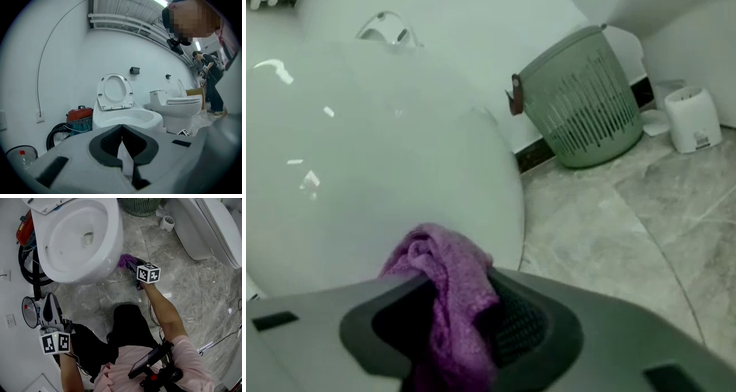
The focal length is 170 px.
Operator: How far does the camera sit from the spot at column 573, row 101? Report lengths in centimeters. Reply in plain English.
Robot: Depth: 35.3 centimeters.
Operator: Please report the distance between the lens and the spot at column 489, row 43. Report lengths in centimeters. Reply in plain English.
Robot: Looks like 55.6 centimeters.
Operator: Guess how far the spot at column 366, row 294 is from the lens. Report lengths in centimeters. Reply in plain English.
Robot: Depth: 5.8 centimeters.
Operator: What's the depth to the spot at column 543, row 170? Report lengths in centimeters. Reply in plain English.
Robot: About 65.1 centimeters from the camera.
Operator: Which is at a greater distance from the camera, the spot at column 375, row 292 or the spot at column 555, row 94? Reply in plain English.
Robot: I think the spot at column 555, row 94.
